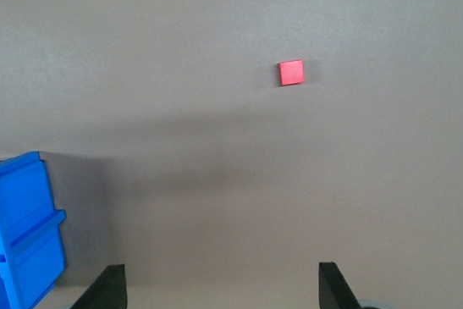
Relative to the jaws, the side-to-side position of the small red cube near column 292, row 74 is nine centimetres right.
